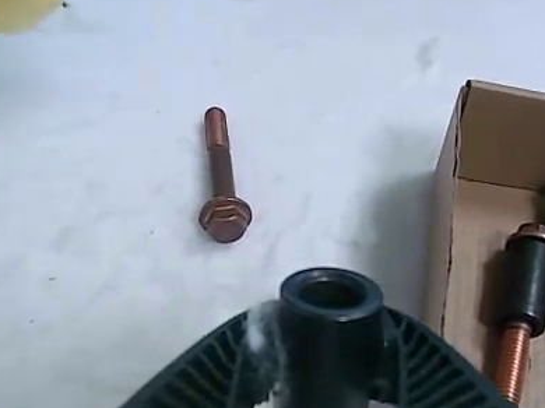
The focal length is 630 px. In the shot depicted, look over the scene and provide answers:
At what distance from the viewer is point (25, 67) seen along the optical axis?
33.7 centimetres

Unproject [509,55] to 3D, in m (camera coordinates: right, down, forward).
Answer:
(0.139, -0.088, 0.362)

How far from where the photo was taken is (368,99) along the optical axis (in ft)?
1.082

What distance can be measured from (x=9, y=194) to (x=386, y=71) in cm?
19.7

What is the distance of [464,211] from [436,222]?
25 mm

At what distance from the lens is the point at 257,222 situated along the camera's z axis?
27.0cm

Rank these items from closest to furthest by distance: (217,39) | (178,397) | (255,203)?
(178,397), (255,203), (217,39)

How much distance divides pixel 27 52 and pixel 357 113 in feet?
0.564

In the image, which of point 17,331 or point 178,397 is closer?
point 178,397

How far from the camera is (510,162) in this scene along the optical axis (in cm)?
25.8

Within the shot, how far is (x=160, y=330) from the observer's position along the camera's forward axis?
236 mm

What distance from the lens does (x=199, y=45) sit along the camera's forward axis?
357 mm

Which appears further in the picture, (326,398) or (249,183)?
(249,183)

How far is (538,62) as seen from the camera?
0.358m

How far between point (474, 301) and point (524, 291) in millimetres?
22

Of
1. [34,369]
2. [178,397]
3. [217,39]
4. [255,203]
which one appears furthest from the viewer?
[217,39]

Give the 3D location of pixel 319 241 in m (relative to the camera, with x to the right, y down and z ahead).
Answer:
(0.020, 0.016, 0.264)

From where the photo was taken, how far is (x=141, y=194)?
281mm

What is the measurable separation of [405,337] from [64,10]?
32.0 cm

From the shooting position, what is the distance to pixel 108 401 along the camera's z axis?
21.7 cm

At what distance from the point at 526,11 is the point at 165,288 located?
0.971 ft

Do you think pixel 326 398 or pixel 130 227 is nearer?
pixel 326 398

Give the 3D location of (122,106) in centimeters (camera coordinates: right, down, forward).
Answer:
(-7.2, -4.7, 32.0)
